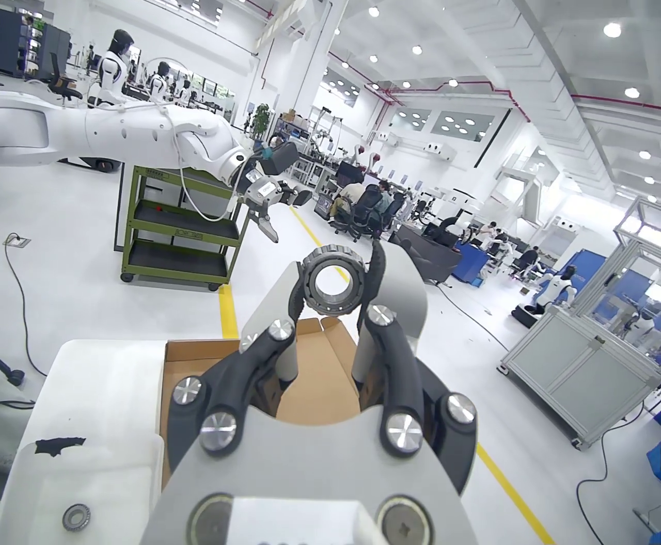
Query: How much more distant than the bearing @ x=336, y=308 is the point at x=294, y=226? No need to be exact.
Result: Close to 3.2m.
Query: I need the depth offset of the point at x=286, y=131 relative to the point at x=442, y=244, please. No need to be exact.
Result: 2.0m behind.
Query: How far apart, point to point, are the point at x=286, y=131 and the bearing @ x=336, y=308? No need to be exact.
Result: They're about 6.0m apart.
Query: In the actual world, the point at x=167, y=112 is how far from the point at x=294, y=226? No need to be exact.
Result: About 2.9m, straight-line.
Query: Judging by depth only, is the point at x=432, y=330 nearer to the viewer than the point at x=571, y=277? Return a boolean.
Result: true
